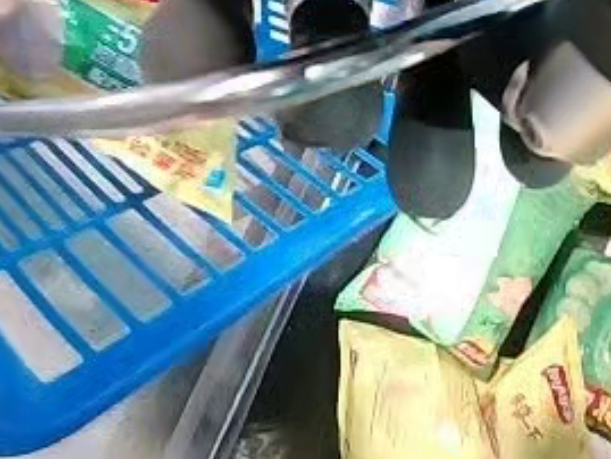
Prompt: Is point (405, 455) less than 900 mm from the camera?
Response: Yes

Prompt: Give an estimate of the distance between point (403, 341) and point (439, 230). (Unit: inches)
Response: About 3.4 in

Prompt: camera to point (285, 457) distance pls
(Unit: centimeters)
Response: About 60.4 cm

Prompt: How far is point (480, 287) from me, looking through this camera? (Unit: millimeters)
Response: About 528 mm

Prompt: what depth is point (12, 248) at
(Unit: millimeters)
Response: About 263 mm

